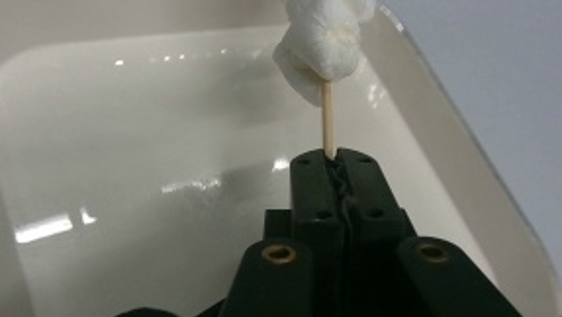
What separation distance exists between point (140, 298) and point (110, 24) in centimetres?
8.3

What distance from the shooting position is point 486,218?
14.7 centimetres

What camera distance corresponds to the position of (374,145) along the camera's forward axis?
0.16m

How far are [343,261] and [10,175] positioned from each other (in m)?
0.09

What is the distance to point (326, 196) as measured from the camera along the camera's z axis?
86mm

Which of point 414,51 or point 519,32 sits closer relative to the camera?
point 414,51

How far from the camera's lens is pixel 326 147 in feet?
0.36

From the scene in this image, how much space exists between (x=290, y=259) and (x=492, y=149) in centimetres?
14.4

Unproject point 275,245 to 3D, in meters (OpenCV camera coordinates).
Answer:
(-0.001, 0.015, 0.075)

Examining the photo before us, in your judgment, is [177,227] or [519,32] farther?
[519,32]

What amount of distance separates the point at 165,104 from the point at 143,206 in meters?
0.03

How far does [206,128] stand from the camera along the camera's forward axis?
13.4 centimetres

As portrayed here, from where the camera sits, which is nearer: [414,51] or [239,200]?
[239,200]

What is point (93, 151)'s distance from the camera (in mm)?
118

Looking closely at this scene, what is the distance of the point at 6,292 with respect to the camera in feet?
0.29

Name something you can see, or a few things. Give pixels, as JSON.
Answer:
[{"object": "thin wooden skewer", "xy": [327, 130]}]

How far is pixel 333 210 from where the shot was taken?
8.1cm

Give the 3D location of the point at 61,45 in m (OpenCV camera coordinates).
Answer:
(-0.066, -0.034, 0.129)
